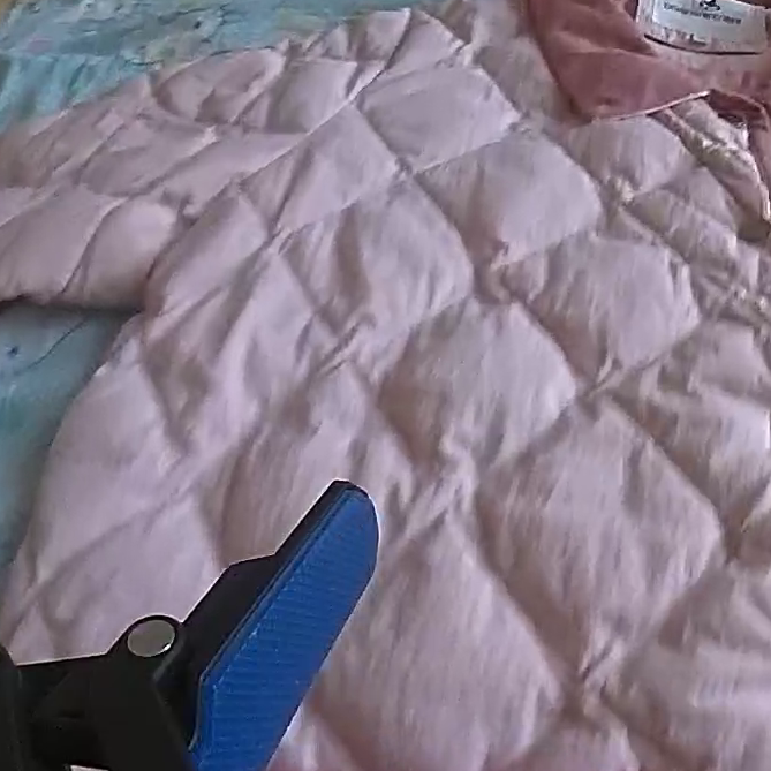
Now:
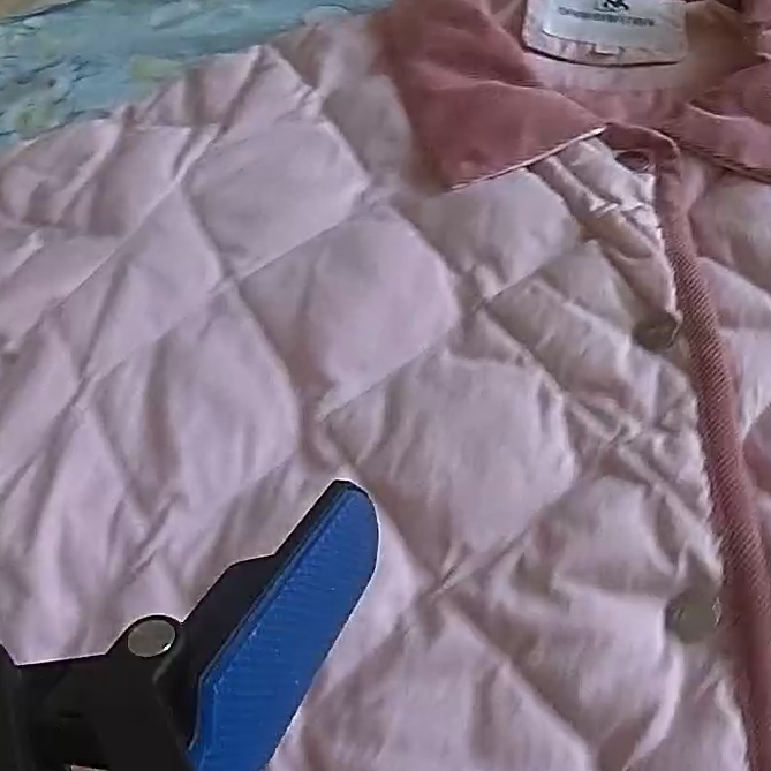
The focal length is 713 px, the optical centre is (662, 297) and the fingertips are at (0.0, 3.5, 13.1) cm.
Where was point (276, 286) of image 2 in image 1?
[450, 178]
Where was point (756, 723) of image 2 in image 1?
out of view
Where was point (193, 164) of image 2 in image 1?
[363, 88]
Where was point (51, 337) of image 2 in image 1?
[239, 200]
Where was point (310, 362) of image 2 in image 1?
[483, 231]
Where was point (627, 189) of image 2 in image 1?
[728, 136]
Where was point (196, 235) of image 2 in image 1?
[373, 138]
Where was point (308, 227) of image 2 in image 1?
[473, 140]
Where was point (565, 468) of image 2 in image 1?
[692, 314]
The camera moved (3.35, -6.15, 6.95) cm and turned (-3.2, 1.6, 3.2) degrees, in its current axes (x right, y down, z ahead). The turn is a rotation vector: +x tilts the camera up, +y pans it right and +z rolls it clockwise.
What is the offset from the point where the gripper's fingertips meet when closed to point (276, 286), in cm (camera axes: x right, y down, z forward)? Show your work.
Match in image 1: (450, 178)
Lens distortion: too large to triangulate
Depth ≈ 23.4 cm
Right of the camera ≈ -14.2 cm
Down from the camera ≈ -0.4 cm
From the fingertips = (right, down, depth) − fingertips = (-14.2, -0.4, 23.4) − (0.0, 3.5, 13.1) = (-14.2, -3.9, 10.3) cm
Would closing now pinch that exact spot? no
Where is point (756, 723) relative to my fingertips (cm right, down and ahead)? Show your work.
Match in image 1: out of view, so can't triangulate
Depth ≈ 16.3 cm
Right of the camera ≈ 2.5 cm
Down from the camera ≈ 11.3 cm
From the fingertips = (right, down, depth) − fingertips = (2.5, 11.3, 16.3) − (0.0, 3.5, 13.1) = (2.5, 7.8, 3.2) cm
Would closing now pinch that exact spot? no
